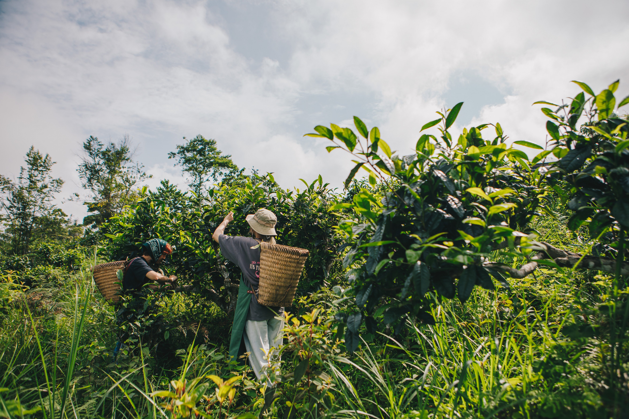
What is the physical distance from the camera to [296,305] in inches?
126

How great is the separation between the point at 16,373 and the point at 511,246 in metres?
3.81

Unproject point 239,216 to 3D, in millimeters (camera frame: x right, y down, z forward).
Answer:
(-857, 76, 3066)

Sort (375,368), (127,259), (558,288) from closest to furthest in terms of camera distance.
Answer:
(375,368) → (558,288) → (127,259)

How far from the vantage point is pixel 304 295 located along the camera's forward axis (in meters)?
3.12

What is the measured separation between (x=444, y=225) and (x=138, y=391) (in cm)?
265

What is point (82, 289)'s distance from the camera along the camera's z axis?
8.53 feet

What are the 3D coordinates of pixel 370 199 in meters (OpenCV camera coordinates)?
(0.24, -0.04, 1.14)

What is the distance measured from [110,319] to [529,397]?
4.21 meters

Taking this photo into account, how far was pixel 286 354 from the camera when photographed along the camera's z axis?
7.49 feet

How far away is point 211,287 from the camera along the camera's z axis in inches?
132

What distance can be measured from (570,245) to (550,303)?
75 centimetres

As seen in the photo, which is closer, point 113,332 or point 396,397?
point 396,397

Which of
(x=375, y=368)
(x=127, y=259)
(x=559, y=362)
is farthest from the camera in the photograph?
(x=127, y=259)

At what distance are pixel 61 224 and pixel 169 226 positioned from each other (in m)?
28.4

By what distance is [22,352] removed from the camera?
7.80 ft

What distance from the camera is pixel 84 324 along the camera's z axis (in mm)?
2992

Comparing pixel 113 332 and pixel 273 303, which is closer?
pixel 273 303

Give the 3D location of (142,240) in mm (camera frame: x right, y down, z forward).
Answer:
(-1938, 350, 3018)

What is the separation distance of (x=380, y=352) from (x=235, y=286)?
5.54 ft

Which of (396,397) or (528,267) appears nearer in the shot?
(528,267)

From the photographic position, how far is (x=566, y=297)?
207 centimetres

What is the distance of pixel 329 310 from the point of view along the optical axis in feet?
6.02
